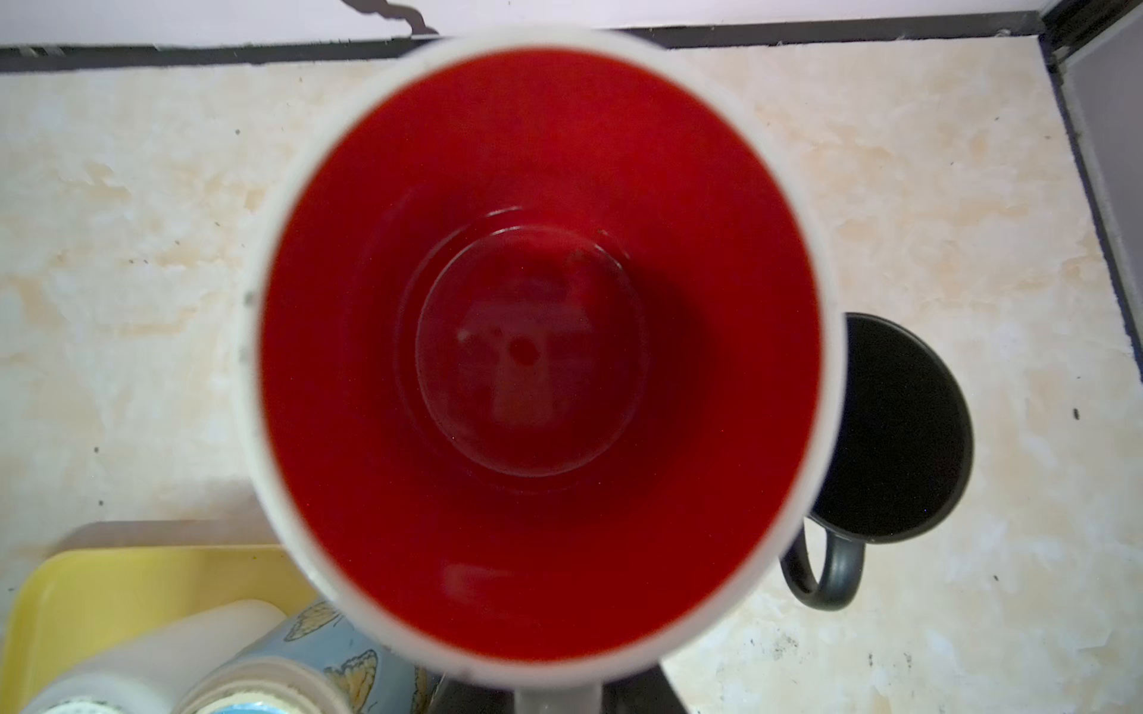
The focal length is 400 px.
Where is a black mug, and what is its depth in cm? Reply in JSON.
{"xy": [895, 484], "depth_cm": 18.5}
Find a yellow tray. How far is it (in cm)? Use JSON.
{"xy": [93, 598], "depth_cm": 25.6}
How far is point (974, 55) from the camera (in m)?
0.320
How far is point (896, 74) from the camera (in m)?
0.319
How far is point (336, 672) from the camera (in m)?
0.150
